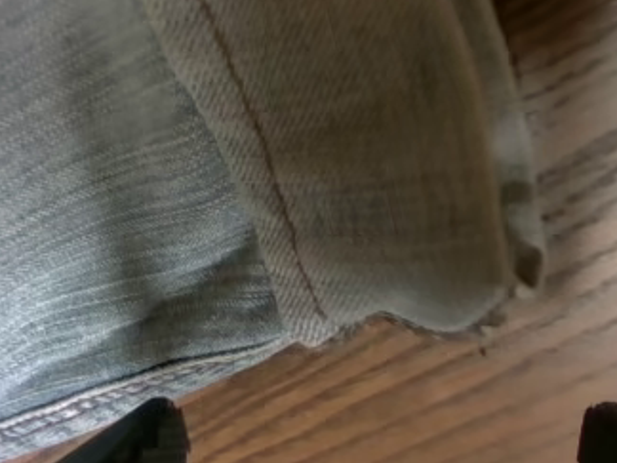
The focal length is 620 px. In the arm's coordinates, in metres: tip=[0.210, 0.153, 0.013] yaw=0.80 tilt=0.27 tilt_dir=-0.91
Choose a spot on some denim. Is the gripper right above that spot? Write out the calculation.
Denim: pixel (155, 147)
Spot straight below the gripper: (385, 320)
Error right in the image ~ -0.031 m
Error up in the image ~ 0.041 m
Image right, in the arm's axes = (cos(yaw), sin(yaw)) = (cos(0.80), sin(0.80)) = (0.697, 0.717)
Image up, in the arm's axes = (-sin(yaw), cos(yaw)) = (-0.717, 0.697)
Move = error right * image right + error up * image up = -0.031 * (0.697, 0.717) + 0.041 * (-0.717, 0.697) = (-0.051, 0.006) m
Target = tip + move = (0.210, 0.153) + (-0.051, 0.006) = (0.159, 0.159) m
Length of the move = sqrt((-0.051)**2 + 0.006**2) = 0.051 m
Lined up (within 0.02 m)? 0.051 >= 0.02, so no
